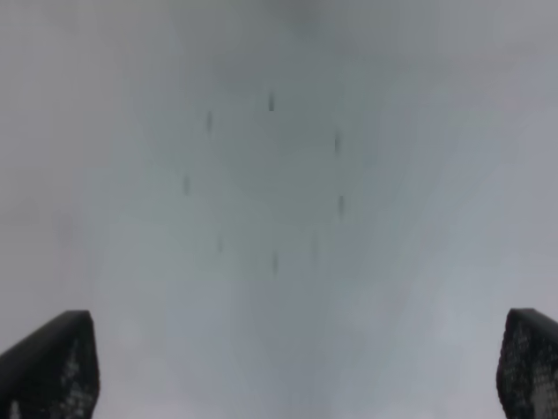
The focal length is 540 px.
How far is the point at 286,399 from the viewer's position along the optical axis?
29.5cm

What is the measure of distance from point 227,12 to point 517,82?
13.7cm

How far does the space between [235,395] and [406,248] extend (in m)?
0.123

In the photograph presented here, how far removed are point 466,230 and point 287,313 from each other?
100 mm

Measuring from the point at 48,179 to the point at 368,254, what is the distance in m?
0.165

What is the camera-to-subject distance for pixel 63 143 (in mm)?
266

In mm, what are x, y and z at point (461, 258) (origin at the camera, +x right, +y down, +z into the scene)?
(92, 25, 272)

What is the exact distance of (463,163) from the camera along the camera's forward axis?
26.1 centimetres

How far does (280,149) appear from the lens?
26.2cm

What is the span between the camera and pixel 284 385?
11.55 inches

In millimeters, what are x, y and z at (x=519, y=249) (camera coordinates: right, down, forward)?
(120, 20, 270)

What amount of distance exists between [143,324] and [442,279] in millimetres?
158

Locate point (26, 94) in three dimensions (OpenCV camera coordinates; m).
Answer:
(-0.122, -0.055, 0.262)

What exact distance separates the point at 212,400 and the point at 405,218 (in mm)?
144

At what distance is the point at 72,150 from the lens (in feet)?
0.876

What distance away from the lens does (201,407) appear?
29.9 centimetres

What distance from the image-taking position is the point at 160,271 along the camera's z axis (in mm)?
281

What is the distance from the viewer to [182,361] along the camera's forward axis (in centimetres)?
29.3
